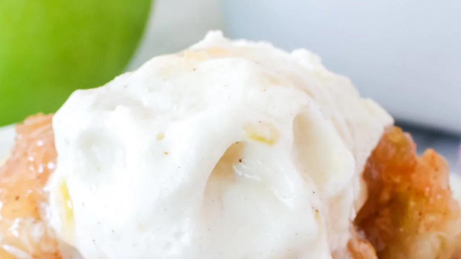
[INFO] the scoop of vanilla ice cream near (213, 167) depth from viewpoint: 34 centimeters.
